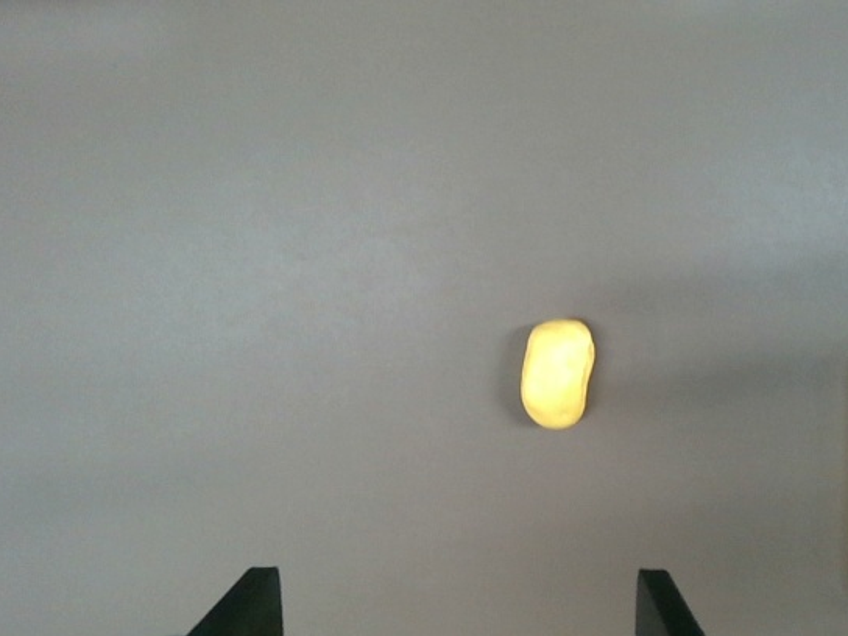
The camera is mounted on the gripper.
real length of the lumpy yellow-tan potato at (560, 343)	92 mm
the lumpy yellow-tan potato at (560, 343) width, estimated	54 mm
